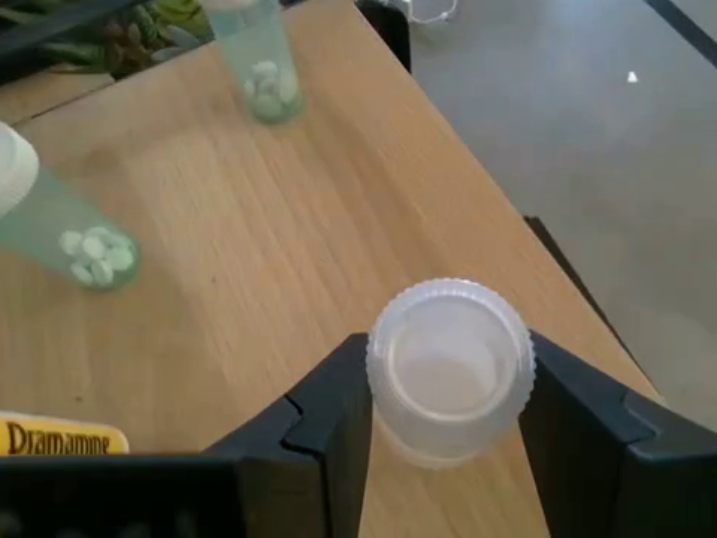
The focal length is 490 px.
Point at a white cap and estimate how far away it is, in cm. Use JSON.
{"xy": [451, 366], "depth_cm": 8.4}
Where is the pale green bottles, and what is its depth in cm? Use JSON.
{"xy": [61, 224], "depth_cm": 13.7}
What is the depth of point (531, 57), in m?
1.470
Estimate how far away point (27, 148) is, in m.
0.118
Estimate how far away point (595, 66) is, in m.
1.456
